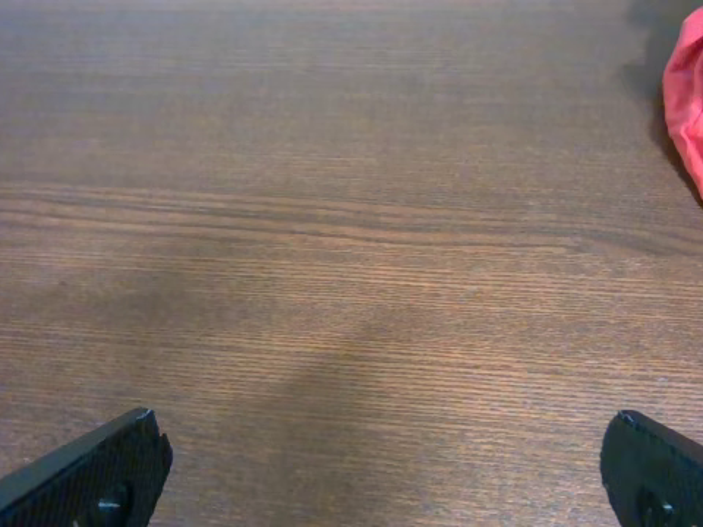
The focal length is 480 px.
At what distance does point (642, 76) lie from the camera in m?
0.34

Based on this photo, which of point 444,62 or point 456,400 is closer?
point 456,400

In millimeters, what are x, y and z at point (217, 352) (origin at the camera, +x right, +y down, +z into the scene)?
(-64, 43, 235)

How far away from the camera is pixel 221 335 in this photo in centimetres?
24.1

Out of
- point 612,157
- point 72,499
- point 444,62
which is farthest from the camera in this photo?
point 444,62

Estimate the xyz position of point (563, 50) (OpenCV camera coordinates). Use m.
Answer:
(0.171, -0.172, 0.371)

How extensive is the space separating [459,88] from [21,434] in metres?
0.33

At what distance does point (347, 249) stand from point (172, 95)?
8.21 inches

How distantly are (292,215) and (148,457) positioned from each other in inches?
7.99

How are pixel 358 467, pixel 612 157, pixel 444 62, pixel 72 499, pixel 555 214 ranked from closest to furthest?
pixel 72 499 → pixel 358 467 → pixel 555 214 → pixel 612 157 → pixel 444 62

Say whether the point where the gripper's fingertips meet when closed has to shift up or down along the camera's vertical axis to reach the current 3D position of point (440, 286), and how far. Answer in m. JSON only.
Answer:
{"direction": "up", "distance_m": 0.023}

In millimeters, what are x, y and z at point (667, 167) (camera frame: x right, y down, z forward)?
(198, -60, 284)

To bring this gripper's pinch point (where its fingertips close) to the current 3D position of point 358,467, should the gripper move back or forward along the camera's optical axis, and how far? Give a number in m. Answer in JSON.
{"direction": "forward", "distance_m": 0.102}

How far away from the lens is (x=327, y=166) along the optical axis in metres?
0.31

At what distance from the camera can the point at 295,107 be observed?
349 mm

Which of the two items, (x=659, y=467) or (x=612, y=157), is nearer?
(x=659, y=467)

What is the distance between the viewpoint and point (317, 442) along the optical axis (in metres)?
0.20

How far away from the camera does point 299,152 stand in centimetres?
31.9

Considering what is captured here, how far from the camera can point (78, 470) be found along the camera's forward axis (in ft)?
0.24

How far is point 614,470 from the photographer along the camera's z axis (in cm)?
8.8

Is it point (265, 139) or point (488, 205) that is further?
point (265, 139)

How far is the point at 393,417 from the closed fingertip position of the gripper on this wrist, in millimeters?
119

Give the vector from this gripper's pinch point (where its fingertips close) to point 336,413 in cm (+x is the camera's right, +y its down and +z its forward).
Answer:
(-1.3, 3.2, 11.7)

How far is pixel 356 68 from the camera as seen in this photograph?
375 mm

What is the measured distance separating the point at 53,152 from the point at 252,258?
0.18 metres

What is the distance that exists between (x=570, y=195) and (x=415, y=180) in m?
0.09

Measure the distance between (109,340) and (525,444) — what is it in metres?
0.20
